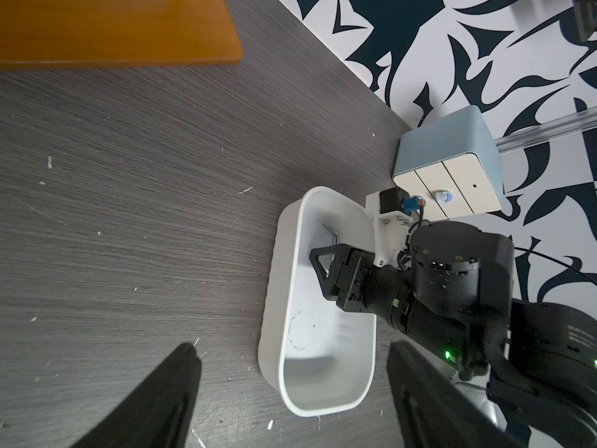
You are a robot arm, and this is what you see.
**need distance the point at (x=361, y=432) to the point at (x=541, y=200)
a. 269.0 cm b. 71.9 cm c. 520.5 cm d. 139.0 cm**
b

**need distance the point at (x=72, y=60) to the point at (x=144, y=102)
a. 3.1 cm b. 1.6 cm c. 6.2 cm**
c

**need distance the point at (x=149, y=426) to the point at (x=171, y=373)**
1.3 cm

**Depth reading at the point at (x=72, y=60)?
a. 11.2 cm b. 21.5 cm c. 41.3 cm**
b

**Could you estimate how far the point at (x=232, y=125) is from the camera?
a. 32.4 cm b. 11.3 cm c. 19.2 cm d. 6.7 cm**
a

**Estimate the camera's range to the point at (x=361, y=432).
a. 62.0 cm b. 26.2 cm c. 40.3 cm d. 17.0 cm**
c

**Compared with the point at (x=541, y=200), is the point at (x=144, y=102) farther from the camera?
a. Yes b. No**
b

